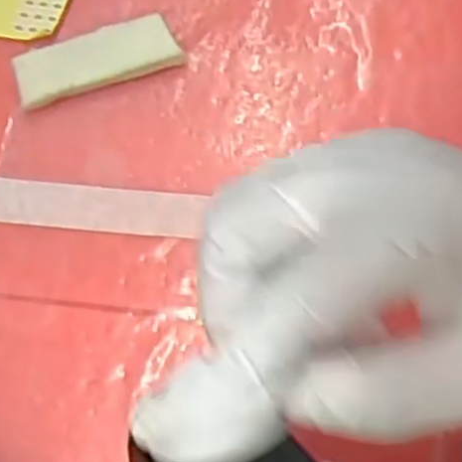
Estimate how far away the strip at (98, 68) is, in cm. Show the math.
Opposite edges: (16, 85), (174, 37)
Physical size ≈ 7.1 cm
Apparent size = √((174 - 16)² + (85 - 37)²) = 165 px
Focal length ≈ 750 px
Depth = focal length × physical size / apparent size = 750 × 7.1 / 165 = 32.3 cm
